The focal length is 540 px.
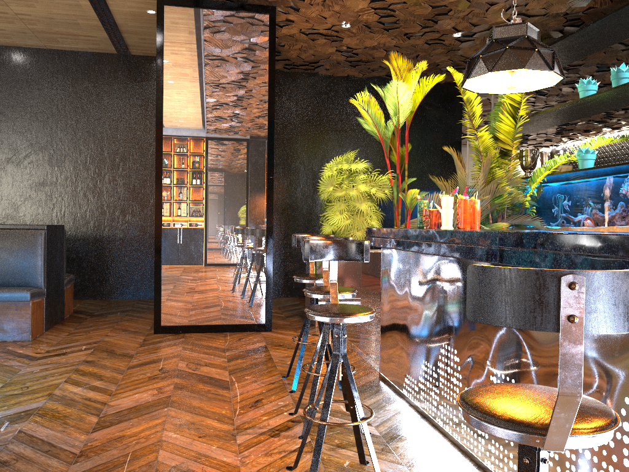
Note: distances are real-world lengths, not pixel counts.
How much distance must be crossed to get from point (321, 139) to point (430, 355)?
19.9ft

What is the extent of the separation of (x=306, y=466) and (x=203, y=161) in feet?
12.8

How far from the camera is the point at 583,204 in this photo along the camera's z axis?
6.24 m

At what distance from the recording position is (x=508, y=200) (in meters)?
6.75

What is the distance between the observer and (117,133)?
827 cm

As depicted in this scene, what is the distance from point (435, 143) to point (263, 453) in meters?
7.35

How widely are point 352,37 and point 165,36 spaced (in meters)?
2.57

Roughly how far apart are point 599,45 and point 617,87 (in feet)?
4.53

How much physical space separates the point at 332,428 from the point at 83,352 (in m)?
2.80

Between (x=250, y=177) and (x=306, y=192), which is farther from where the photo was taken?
(x=306, y=192)

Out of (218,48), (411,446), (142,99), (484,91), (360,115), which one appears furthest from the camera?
(360,115)

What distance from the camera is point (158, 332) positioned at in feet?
18.9

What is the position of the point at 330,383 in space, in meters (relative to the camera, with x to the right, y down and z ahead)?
(0.07, 0.65, 2.41)

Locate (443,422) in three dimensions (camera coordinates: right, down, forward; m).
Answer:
(0.73, 1.06, 3.11)

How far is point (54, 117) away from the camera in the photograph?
8.10m

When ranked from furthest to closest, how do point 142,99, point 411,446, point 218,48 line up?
point 142,99 > point 218,48 > point 411,446

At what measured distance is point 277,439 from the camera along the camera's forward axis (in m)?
2.99

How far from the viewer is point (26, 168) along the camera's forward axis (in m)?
8.04

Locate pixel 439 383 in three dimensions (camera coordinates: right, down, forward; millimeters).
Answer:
(725, 857, 3160)

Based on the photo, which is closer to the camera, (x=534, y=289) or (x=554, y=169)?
(x=534, y=289)

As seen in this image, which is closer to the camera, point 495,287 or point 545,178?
point 495,287

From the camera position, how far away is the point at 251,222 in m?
5.95

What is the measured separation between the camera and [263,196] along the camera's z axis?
19.6 ft
